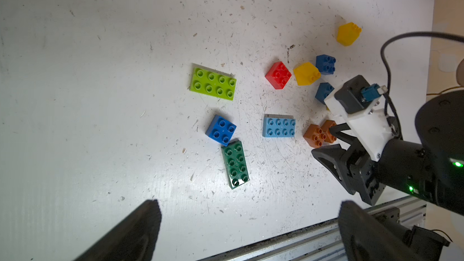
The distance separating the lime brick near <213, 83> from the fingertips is 19.4 cm.
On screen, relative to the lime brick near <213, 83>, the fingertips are lower.
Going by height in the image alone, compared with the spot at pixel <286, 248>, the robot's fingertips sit higher.
